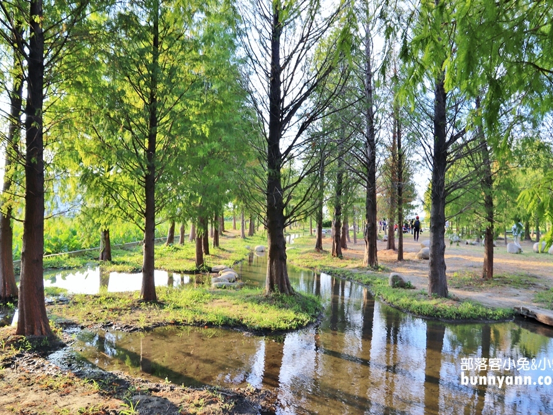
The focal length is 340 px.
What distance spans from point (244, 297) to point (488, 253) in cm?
986

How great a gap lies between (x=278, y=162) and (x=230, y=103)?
195 cm

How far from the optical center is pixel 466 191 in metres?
12.0

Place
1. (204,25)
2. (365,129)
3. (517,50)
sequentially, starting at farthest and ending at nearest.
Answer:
(365,129)
(204,25)
(517,50)

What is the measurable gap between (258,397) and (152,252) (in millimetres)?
5427

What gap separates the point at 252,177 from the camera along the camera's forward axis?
9596mm

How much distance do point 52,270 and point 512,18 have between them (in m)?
15.9

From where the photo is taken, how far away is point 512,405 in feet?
15.4

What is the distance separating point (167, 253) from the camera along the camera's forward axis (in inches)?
748

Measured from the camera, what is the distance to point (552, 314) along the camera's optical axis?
27.9 ft

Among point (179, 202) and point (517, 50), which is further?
point (179, 202)

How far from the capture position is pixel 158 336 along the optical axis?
6.67 metres

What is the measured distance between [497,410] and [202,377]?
404cm

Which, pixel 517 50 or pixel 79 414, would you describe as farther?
pixel 79 414

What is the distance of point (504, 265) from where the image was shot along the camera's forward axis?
667 inches

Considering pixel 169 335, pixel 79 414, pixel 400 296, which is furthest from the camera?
pixel 400 296

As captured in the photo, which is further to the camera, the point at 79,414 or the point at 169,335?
the point at 169,335

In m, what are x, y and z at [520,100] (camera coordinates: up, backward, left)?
(1.00, -3.25, -2.28)

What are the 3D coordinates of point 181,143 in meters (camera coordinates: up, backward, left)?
(1.61, -8.53, 2.39)

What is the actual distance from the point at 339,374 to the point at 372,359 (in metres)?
1.00

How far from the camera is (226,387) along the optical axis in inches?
187

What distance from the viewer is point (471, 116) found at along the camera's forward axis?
165 inches

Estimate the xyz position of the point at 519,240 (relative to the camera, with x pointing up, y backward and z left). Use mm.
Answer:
(-3147, -33268, -23172)
